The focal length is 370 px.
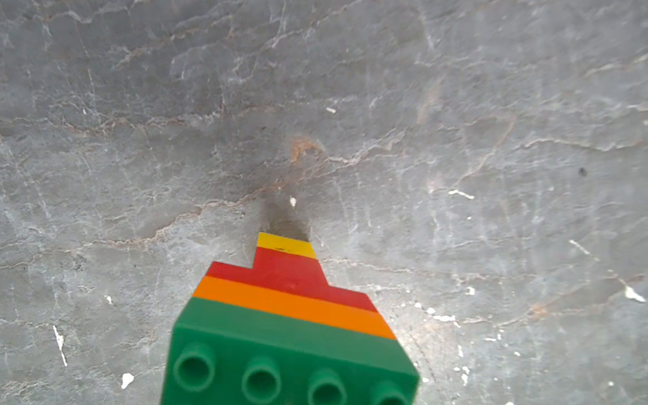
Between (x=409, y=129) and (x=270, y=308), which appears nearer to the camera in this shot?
(x=270, y=308)

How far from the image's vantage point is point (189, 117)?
0.671ft

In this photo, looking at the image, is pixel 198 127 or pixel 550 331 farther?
pixel 550 331

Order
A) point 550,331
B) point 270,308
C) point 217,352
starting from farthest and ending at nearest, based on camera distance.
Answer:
point 550,331 → point 270,308 → point 217,352

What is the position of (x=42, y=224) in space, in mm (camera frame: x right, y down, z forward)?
(-162, 12, 198)

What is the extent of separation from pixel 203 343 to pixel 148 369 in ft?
0.558

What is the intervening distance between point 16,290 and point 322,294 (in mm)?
193

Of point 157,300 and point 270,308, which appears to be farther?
point 157,300

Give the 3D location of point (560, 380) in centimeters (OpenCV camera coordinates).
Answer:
(15.7, 11.3, 25.6)

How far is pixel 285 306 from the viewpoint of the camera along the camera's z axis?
0.112m

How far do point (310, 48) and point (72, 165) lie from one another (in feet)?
0.479

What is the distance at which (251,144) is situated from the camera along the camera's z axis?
0.692 feet

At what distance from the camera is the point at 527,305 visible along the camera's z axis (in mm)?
246

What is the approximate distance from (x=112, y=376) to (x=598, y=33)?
0.343 m

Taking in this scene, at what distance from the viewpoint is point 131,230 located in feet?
0.675

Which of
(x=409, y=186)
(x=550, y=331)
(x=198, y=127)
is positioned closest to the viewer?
(x=198, y=127)

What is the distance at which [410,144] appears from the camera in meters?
0.224

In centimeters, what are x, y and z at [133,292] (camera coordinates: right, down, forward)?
(-11.5, 5.1, 21.0)

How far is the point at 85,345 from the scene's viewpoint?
20.8cm

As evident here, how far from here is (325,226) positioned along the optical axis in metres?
0.222

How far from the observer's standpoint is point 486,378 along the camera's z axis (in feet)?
0.816

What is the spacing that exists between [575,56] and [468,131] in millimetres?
70

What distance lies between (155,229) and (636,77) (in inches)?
11.43
